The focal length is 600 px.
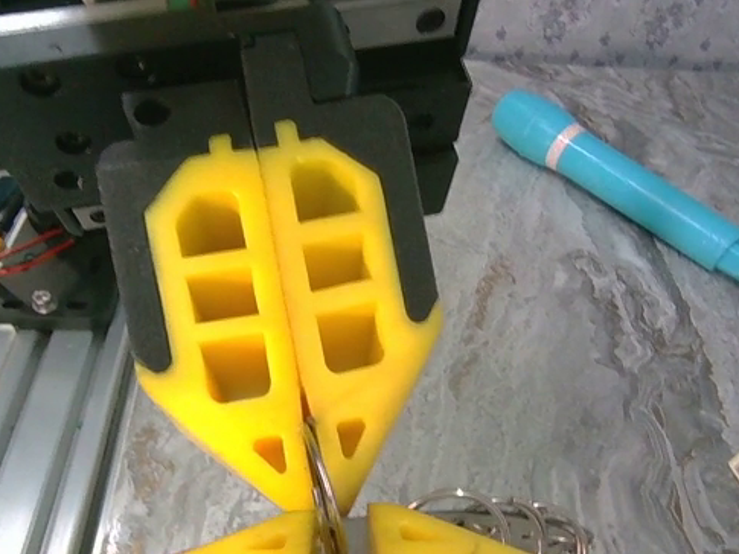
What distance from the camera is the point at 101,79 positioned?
0.10 m

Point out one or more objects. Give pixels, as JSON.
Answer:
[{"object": "keyring", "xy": [325, 501]}]

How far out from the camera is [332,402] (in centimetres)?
9.4

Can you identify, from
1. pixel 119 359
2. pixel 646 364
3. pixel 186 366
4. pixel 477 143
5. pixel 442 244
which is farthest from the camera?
pixel 477 143

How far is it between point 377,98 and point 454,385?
9.29 inches

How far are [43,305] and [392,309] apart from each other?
28.3cm

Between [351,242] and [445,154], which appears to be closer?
[351,242]

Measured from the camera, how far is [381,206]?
100 mm

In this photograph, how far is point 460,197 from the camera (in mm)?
446

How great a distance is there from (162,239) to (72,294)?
27.0 centimetres

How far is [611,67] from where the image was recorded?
25.40 inches

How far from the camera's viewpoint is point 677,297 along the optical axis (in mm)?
387

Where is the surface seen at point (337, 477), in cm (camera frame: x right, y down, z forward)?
(-0.5, 3.2, 9.4)

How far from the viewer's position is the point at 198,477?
10.39 inches

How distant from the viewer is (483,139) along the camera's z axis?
20.10 inches

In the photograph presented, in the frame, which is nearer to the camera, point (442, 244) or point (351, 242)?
point (351, 242)

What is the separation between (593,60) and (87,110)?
0.69 m

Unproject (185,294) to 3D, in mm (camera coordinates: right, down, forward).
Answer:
(-29, 3, 92)
